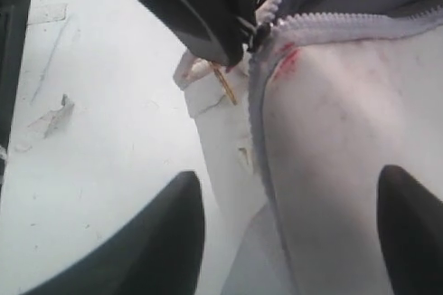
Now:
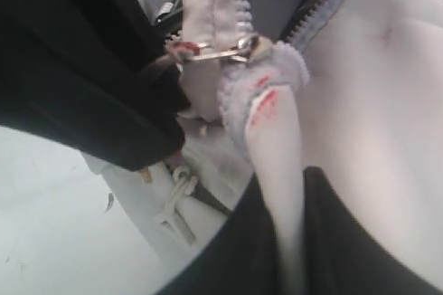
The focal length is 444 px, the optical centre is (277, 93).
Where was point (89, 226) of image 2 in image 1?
hidden
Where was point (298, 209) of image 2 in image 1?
moved
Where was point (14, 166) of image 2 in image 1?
[115, 147]
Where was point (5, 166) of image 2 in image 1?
[108, 145]
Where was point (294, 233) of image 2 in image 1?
moved
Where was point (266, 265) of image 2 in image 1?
on the gripper
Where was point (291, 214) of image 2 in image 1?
moved
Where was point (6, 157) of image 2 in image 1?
[111, 137]
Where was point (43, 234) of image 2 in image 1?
[123, 215]
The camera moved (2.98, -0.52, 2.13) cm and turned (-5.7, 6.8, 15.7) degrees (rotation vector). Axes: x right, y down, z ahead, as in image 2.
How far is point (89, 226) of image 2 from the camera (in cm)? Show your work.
In image 1: hidden, so can't triangulate
Depth by eye ≈ 30.0 cm
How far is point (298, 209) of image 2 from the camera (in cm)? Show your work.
In image 1: it moved, so can't triangulate
Depth by eye ≈ 9.5 cm
